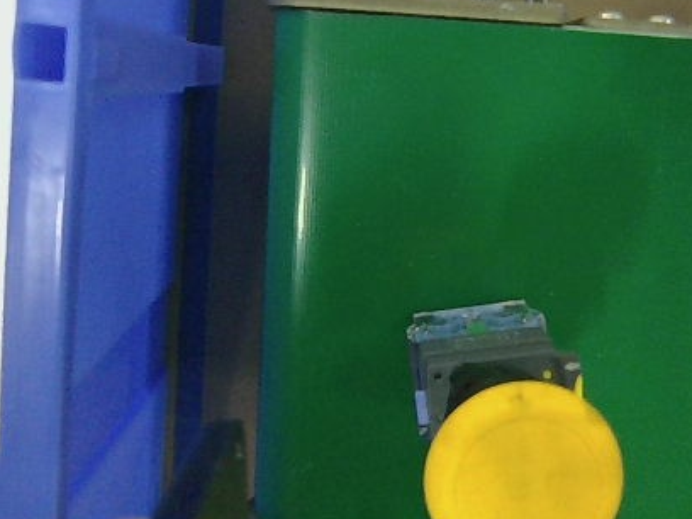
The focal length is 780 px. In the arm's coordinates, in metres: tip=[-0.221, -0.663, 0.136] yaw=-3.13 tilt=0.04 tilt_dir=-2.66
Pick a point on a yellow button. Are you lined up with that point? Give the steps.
Yellow button: at (518, 460)
Spot straight below the gripper: (468, 442)
Gap right in the picture ≈ 0.010 m
Gap up in the picture ≈ -0.002 m
Picture right, in the arm's axes = (cos(yaw), sin(yaw)) = (cos(-3.13), sin(-3.13)) = (-1.000, -0.012)
Picture up, in the arm's axes = (-sin(yaw), cos(yaw)) = (0.012, -1.000)
Move = gap right × picture right + gap up × picture up = 0.010 × (-1.000, -0.012) + (-0.002) × (0.012, -1.000) = (-0.010, 0.002) m
Goal = tip + move = (-0.221, -0.663) + (-0.010, 0.002) = (-0.231, -0.661) m
Distance to move = √((-0.010)² + 0.002²) = 0.010 m
Lined up (within 0.02 m)? 0.010 < 0.02, so yes
